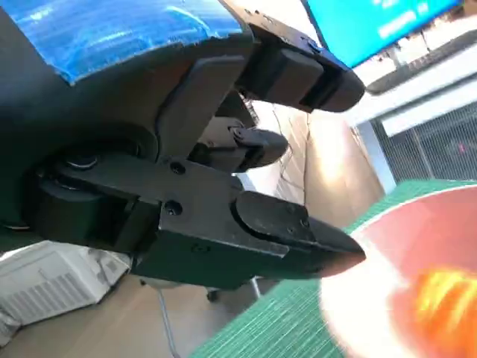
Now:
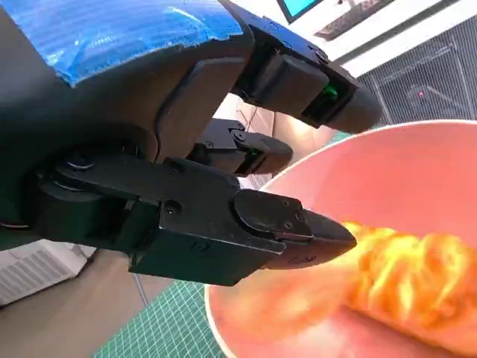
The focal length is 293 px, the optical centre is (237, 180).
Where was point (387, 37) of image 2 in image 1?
[432, 96]
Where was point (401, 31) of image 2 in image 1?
[446, 92]
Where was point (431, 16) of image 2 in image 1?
out of view
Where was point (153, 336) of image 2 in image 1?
out of view
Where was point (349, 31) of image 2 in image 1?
[394, 89]
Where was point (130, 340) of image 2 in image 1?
out of view
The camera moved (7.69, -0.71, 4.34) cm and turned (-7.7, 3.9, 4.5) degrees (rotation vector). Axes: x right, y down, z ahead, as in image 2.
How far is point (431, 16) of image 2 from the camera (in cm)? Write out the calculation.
In image 1: out of view, so can't triangulate
Estimated depth: about 77.7 cm
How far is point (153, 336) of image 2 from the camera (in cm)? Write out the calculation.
In image 1: out of view, so can't triangulate
Estimated depth: about 33.4 cm
